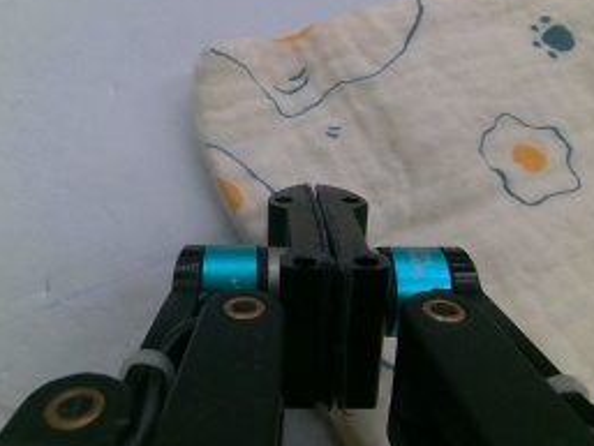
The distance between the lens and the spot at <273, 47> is 0.145 m.
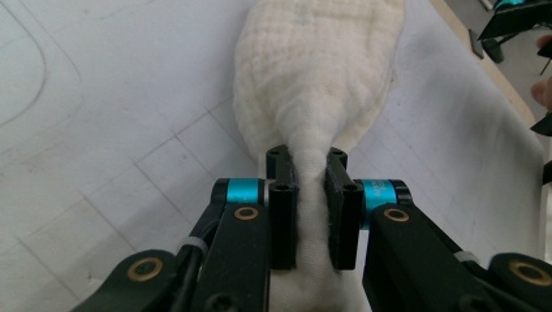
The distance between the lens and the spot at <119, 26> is 0.122 m.
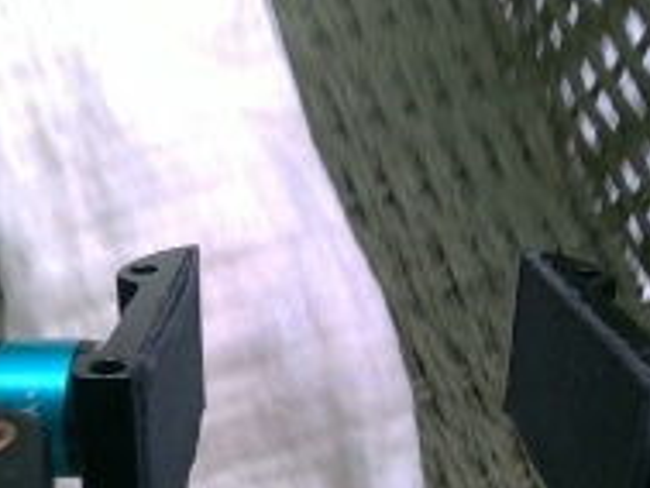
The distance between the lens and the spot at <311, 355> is 0.169 m.
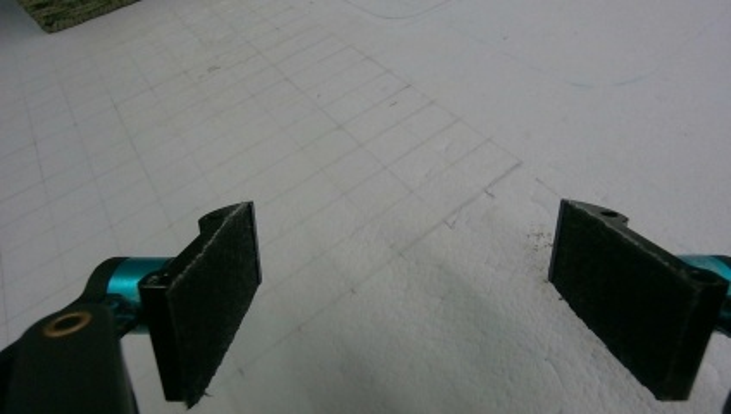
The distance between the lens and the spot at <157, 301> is 0.063 m.
